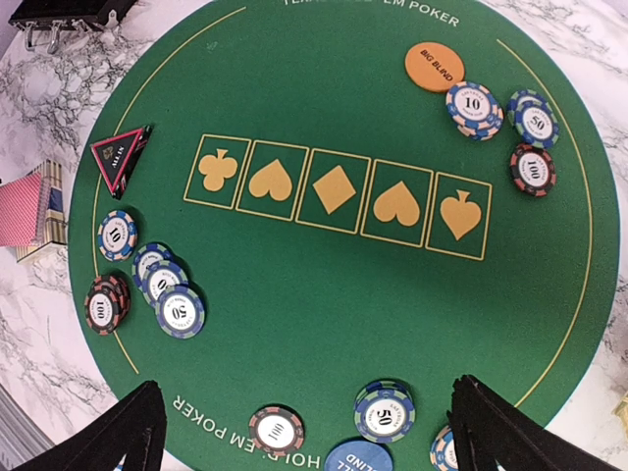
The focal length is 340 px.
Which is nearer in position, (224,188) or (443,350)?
(443,350)

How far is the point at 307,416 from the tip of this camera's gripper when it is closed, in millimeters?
139

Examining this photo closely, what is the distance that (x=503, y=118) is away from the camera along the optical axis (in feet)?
0.73

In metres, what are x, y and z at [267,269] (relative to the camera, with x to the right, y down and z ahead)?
(-0.027, 0.025, 0.231)

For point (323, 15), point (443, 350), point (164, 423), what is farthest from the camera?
point (323, 15)

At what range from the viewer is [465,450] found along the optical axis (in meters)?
0.08

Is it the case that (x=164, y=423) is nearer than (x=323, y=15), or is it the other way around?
(x=164, y=423)

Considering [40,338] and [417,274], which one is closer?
[417,274]

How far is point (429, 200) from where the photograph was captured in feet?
0.73

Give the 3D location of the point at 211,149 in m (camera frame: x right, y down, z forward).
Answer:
(-0.074, -0.065, 0.253)

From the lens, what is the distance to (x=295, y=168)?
0.786 feet

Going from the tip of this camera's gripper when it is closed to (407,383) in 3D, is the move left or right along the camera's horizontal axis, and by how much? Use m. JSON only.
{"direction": "right", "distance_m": 0.067}

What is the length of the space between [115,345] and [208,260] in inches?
4.49

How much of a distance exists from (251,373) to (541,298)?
8.41 inches

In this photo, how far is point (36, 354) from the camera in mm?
254

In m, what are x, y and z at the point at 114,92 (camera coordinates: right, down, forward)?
(-0.193, -0.141, 0.283)

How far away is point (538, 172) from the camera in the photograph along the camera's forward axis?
20.7 cm

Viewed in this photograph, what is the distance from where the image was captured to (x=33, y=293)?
0.27 meters

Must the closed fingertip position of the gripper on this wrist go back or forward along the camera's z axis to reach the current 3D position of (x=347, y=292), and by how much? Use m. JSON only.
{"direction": "forward", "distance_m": 0.127}

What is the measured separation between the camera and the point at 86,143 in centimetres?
27.8

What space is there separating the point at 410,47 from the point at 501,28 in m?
0.10

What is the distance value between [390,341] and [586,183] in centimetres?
20.3

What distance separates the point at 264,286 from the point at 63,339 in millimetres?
211

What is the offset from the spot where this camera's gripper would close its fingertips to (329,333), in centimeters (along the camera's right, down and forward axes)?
(1.4, 1.5, 12.5)

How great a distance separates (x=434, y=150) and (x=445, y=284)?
95 millimetres

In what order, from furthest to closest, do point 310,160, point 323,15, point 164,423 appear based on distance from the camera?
point 323,15, point 310,160, point 164,423

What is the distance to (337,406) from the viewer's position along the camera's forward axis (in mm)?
209
